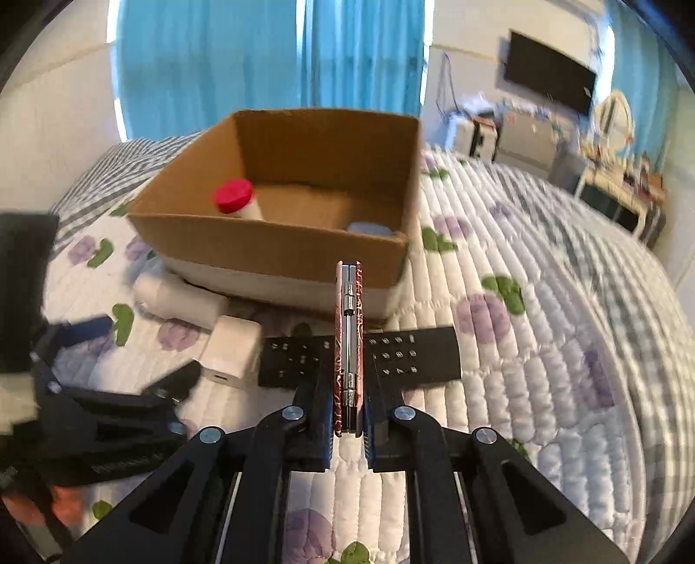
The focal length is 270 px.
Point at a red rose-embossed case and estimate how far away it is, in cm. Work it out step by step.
Pixel: (347, 329)
Edge pixels: (334, 348), (363, 349)
Apparent size = √((363 − 334)² + (349 − 348)²) = 29 px
True size ≈ 1.1 cm
Distance = focal length × true size ÷ apparent size = 270 × 1.1 ÷ 29 = 10.2 cm
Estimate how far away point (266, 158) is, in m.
0.297
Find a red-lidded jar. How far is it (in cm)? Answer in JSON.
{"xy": [236, 200], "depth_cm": 20.1}
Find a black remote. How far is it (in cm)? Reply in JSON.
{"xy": [413, 354], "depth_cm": 17.4}
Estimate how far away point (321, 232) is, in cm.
13.1
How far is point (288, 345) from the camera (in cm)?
20.1
